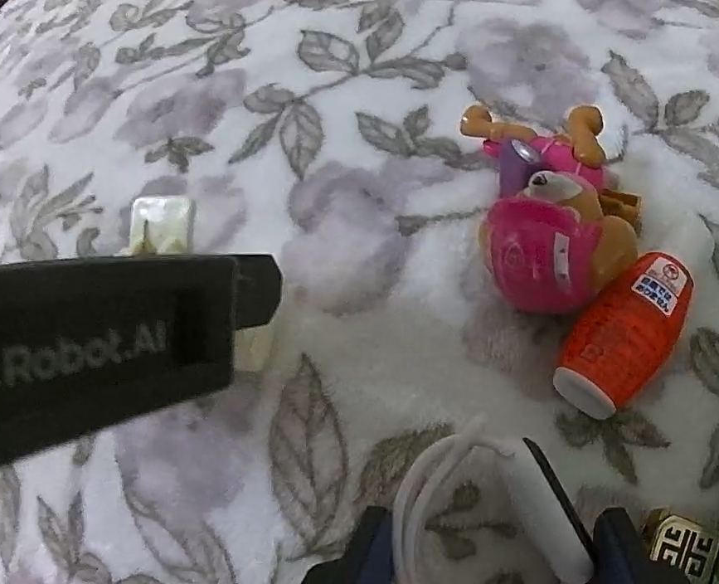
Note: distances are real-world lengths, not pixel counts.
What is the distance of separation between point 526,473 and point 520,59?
0.183 m

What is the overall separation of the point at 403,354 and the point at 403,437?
1.00 inches

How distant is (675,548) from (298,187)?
6.86 inches

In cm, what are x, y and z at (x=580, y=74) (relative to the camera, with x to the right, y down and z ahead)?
(9.0, -10.1, 19.8)

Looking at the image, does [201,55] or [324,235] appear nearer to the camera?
[324,235]

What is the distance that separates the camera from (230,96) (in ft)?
0.752

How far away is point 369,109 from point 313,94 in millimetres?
30

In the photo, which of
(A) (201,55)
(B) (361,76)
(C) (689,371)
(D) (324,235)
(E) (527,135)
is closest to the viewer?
(C) (689,371)

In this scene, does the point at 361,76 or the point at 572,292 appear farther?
the point at 361,76

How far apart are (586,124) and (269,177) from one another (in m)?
0.118

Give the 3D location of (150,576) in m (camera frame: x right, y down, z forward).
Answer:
(-0.074, 0.085, 0.137)

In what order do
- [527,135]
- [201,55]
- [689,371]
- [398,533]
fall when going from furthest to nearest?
[201,55]
[527,135]
[689,371]
[398,533]

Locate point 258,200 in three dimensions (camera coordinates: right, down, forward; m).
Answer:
(-0.040, -0.036, 0.193)

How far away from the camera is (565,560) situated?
0.094 m

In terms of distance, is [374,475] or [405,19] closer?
[374,475]

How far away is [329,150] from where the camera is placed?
0.651 feet

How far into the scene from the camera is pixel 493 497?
0.129 meters

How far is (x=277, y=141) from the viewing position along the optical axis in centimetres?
20.7

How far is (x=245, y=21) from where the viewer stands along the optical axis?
0.869ft

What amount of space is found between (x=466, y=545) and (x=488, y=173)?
12.7cm

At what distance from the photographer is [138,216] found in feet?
0.442

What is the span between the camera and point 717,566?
0.093 metres

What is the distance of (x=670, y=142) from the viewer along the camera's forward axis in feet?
0.567
